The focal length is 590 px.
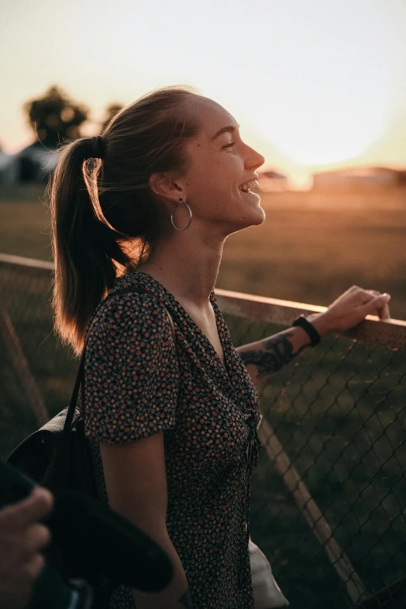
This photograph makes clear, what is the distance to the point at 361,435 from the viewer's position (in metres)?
4.79

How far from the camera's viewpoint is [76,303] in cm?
206

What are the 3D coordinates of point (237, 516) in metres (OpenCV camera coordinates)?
(0.12, 0.71, 1.98)

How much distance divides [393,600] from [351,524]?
1.00 metres

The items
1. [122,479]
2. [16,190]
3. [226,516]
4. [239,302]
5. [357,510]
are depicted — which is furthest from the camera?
[16,190]

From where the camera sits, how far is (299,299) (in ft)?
38.1

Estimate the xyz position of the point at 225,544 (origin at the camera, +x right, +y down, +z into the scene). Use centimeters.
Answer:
(7, 76, 189)

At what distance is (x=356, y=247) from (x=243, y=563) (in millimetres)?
19816

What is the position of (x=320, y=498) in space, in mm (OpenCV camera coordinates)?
(778, 1284, 3914)

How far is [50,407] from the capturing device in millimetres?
5379

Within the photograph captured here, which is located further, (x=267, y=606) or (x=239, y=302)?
(x=239, y=302)

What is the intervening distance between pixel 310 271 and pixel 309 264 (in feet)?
4.86

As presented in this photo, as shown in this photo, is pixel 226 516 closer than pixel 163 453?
No

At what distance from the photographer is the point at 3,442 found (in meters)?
4.65

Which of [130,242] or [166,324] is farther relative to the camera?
[130,242]

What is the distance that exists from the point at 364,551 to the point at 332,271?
41.1 feet

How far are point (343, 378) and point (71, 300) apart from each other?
469 centimetres

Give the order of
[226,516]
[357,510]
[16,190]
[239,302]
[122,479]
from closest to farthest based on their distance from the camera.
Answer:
1. [122,479]
2. [226,516]
3. [239,302]
4. [357,510]
5. [16,190]

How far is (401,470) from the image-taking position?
399cm

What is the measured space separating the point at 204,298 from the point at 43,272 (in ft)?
6.35

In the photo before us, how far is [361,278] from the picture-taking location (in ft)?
45.6

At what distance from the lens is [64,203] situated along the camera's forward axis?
6.66 ft

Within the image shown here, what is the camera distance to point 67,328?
6.92 ft
